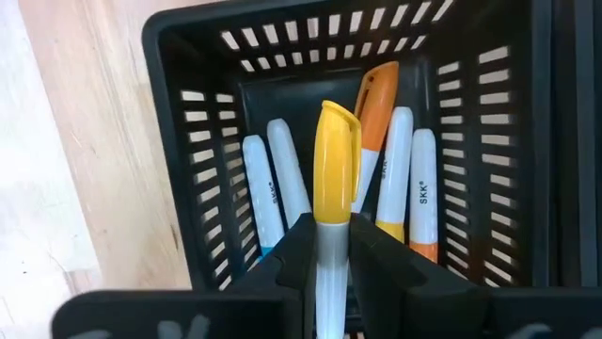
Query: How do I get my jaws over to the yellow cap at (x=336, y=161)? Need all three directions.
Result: right: 0.000 m; up: 0.024 m; back: 0.003 m
